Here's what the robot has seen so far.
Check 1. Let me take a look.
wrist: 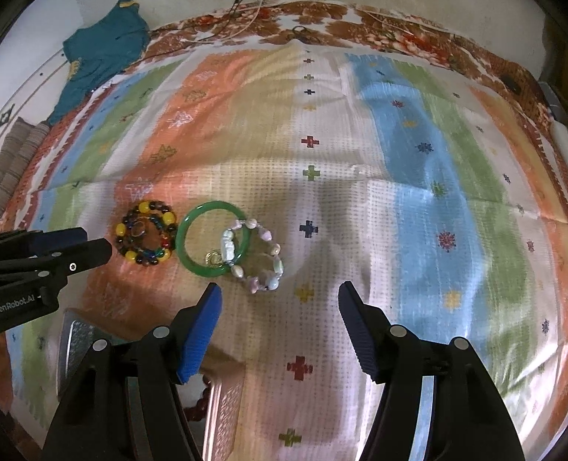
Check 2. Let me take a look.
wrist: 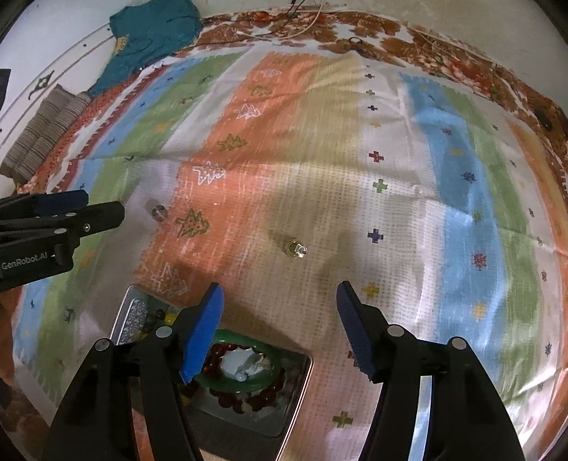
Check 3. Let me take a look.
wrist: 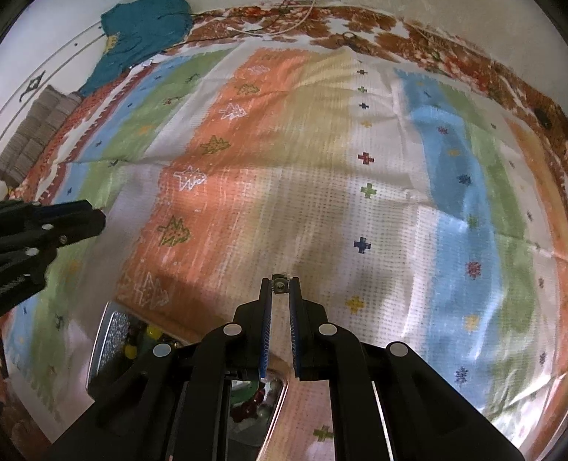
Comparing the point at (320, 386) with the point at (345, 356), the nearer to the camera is the point at (345, 356).
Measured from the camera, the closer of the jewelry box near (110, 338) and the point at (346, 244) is the jewelry box near (110, 338).
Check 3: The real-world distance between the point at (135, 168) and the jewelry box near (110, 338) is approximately 21.0 cm.
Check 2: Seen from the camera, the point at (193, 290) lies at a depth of 20.3 cm.
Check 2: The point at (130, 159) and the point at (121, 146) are 8.1 cm apart.
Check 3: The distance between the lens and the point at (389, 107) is 29.3 cm.
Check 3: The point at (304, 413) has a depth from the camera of 13.9 cm.
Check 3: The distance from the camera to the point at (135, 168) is 24.2 cm.
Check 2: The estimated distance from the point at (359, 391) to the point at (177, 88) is 57.2 cm.
